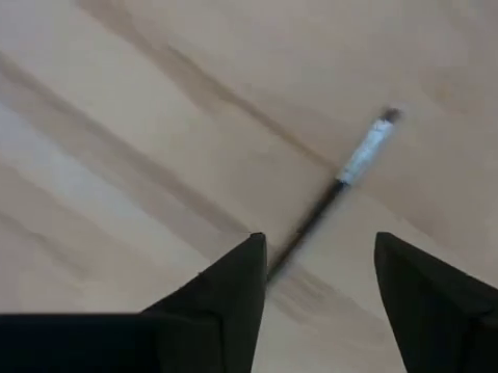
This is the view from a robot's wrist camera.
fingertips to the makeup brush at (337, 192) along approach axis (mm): 46
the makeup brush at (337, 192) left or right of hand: right
